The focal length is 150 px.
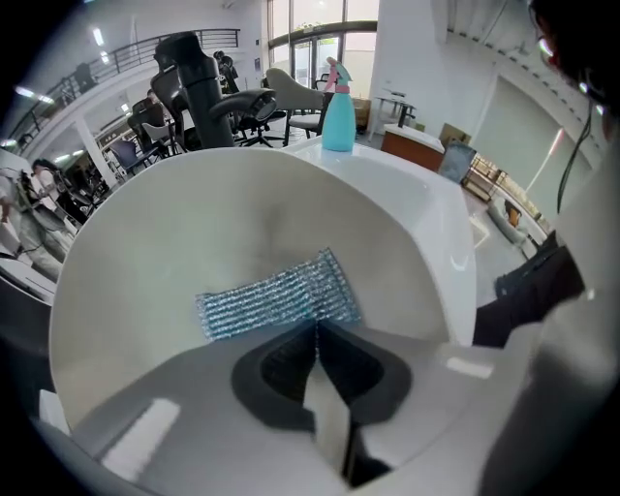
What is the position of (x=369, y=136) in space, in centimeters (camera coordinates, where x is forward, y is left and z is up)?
(233.7, -106.0, 220.0)

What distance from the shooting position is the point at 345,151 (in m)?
0.321

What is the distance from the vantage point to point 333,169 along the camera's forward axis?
0.898 ft

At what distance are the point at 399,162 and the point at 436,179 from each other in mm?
101

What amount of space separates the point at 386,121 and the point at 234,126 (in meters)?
3.077

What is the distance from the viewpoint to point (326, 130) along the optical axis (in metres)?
0.294

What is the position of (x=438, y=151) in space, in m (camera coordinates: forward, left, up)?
(0.647, -0.768, 0.608)

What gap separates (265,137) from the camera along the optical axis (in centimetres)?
158.7

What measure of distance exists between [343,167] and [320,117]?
2.669 feet

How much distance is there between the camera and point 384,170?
0.905 ft

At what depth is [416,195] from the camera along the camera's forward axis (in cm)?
23.6

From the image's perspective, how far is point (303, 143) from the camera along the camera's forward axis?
32.9 centimetres

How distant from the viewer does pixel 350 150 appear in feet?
1.060

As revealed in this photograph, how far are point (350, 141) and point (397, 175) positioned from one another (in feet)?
0.474
